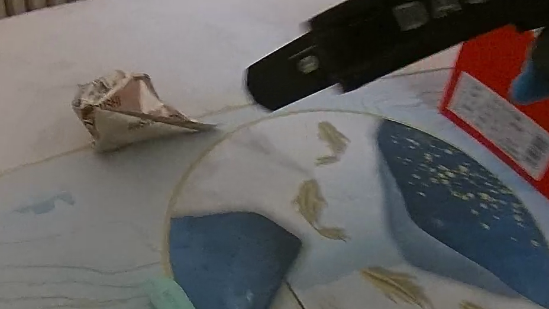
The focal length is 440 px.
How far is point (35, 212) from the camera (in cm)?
22.2
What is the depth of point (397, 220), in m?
0.244
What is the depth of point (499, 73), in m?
0.285
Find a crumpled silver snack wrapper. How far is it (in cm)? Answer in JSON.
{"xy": [126, 107], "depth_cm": 23.0}
